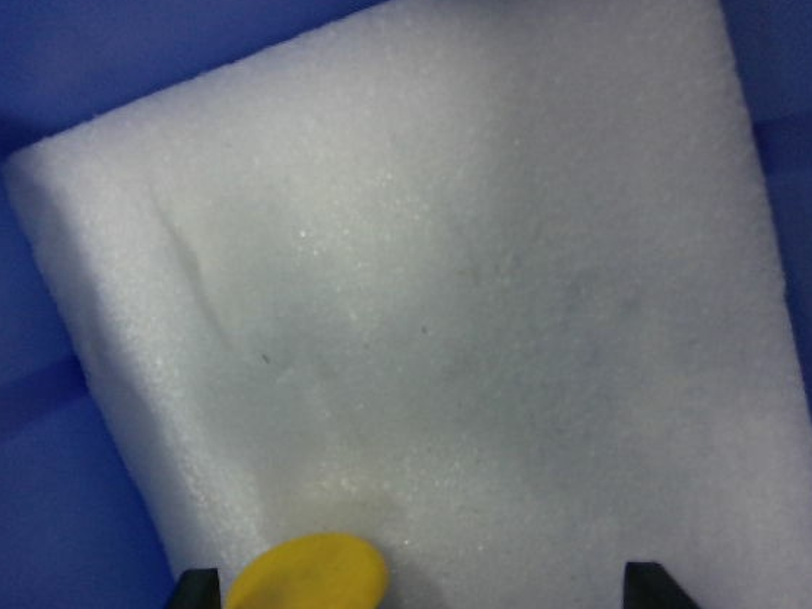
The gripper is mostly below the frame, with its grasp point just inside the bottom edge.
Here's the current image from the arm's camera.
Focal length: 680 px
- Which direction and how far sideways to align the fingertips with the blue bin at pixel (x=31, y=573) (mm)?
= left: 83
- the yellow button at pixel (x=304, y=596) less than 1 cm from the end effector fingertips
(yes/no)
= No
